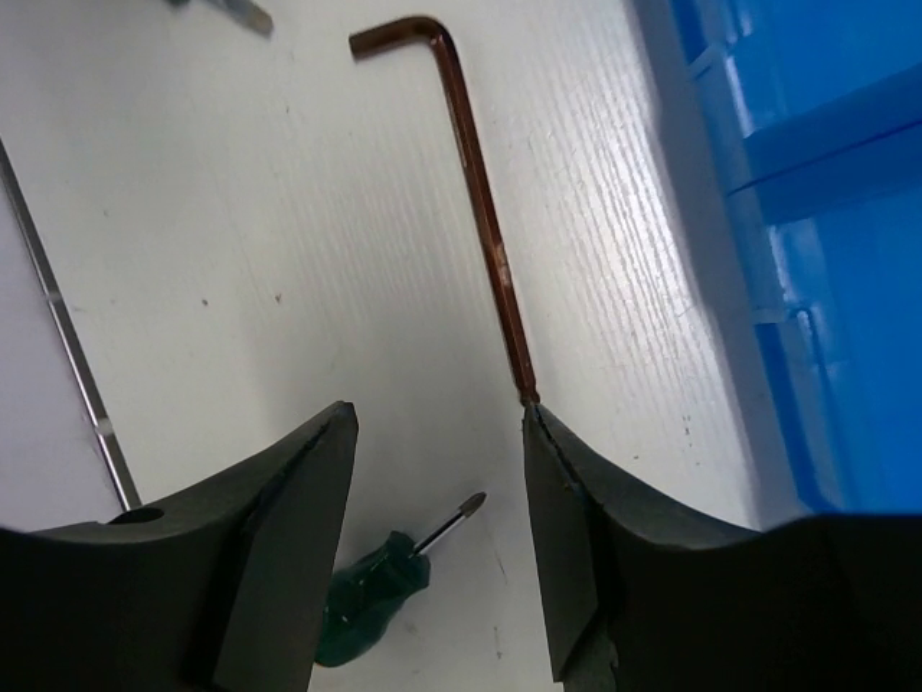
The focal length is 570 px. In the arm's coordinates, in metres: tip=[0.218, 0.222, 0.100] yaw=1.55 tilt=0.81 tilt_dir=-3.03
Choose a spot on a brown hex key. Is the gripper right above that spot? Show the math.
Brown hex key: at (408, 29)
Spot straight below the gripper: (474, 376)
Offset right in the picture: about -0.026 m
Offset up in the picture: about 0.135 m
Picture right, in the arm's axes = (cos(yaw), sin(yaw)) = (cos(1.55), sin(1.55)) = (0.021, 1.000)
Picture up, in the arm's axes = (-sin(yaw), cos(yaw)) = (-1.000, 0.021)
Move = offset right * picture right + offset up * picture up = -0.026 * (0.021, 1.000) + 0.135 * (-1.000, 0.021) = (-0.136, -0.023) m
New position = tip + move = (0.218, 0.222) + (-0.136, -0.023) = (0.082, 0.199) m
Length of the move = sqrt((-0.136)^2 + (-0.023)^2) = 0.138 m
Lined up (within 0.02 m)? 0.138 >= 0.02, so no
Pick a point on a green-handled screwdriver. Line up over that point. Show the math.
Green-handled screwdriver: at (369, 590)
Spot straight below the gripper: (474, 376)
Offset right in the picture: about -0.039 m
Offset up in the picture: about -0.087 m
Picture right, in the arm's axes = (cos(yaw), sin(yaw)) = (cos(1.55), sin(1.55)) = (0.021, 1.000)
Picture up, in the arm's axes = (-sin(yaw), cos(yaw)) = (-1.000, 0.021)
Move = offset right * picture right + offset up * picture up = -0.039 * (0.021, 1.000) + (-0.087) * (-1.000, 0.021) = (0.086, -0.041) m
New position = tip + move = (0.218, 0.222) + (0.086, -0.041) = (0.304, 0.181) m
Length of the move = sqrt(0.086^2 + (-0.041)^2) = 0.095 m
Lined up before moving (within 0.02 m)? 0.095 >= 0.02, so no
